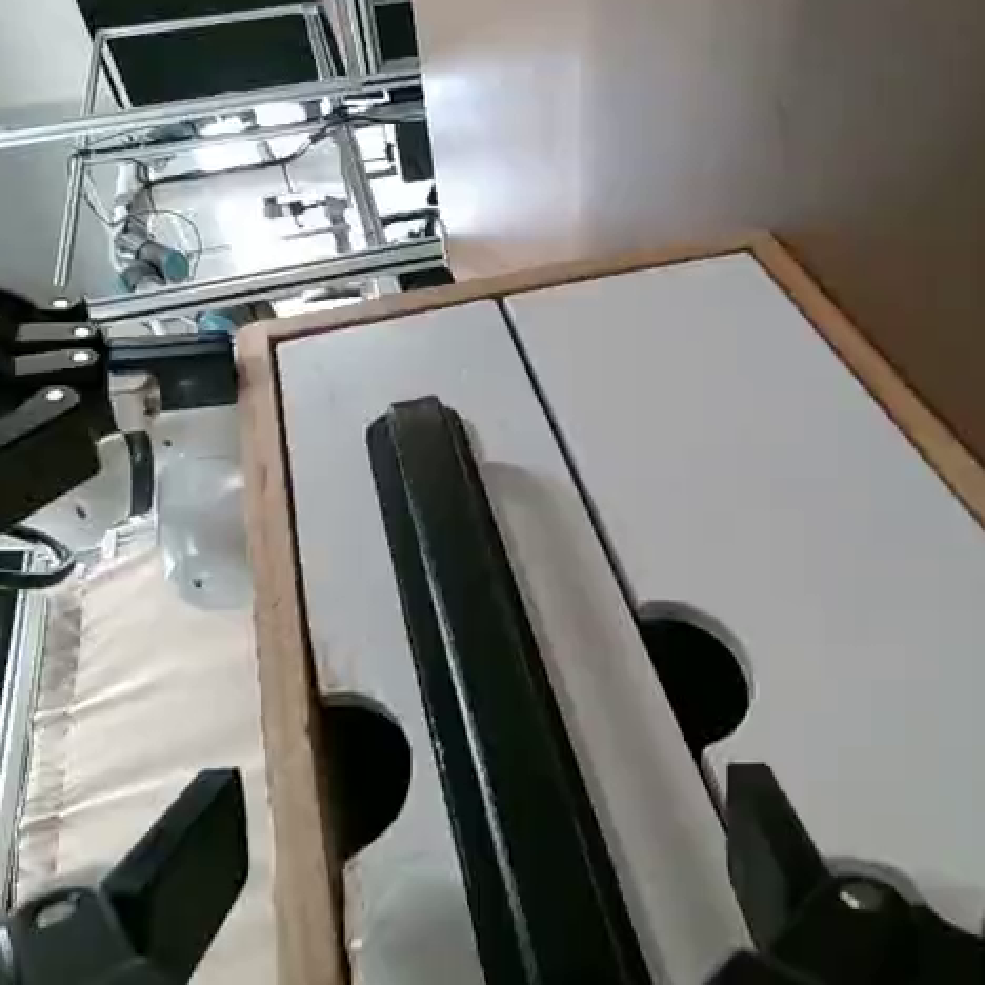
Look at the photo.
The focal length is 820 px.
fingertip-to-wooden box seen at [295, 672] lateral offset	left by 5.1 cm
fingertips to the white-fronted drawer seen at [363, 586]	left by 3.7 cm, up by 2.1 cm and forward by 6.1 cm
fingers to the wooden box seen at [295, 672] forward along the gripper's pointing direction	4.3 cm
tool-frame up/down offset to the wooden box seen at [295, 672]	up by 0.4 cm
